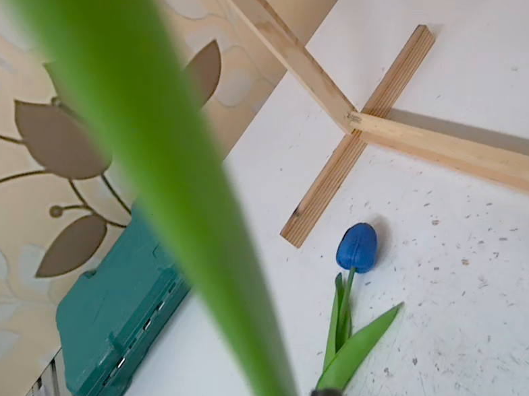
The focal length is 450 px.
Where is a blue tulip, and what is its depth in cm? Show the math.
Pixel: (357, 249)
Opposite edges: (353, 270), (364, 222)
Size in pixels = √((364 - 353)² + (270 - 222)²) = 49 px
Physical size ≈ 4.1 cm
Depth = focal length × physical size / size in pixels = 450 × 4.1 / 49 = 37.7 cm
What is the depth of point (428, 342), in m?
0.336
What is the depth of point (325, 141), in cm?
54.2
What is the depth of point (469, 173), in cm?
37.1
